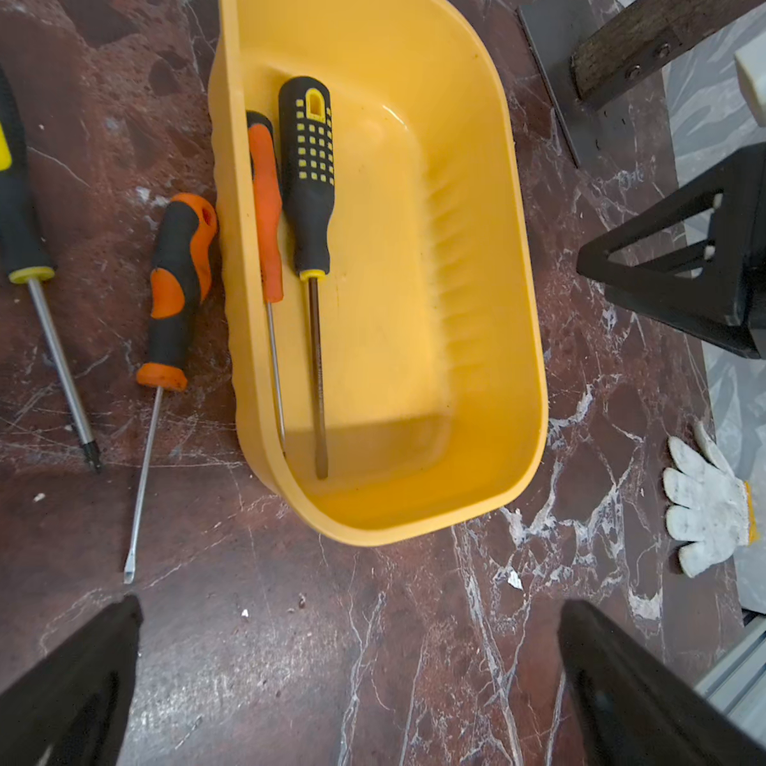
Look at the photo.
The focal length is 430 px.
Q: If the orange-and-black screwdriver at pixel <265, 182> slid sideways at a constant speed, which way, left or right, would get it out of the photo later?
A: right
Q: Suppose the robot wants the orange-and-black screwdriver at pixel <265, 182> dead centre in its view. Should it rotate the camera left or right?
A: left
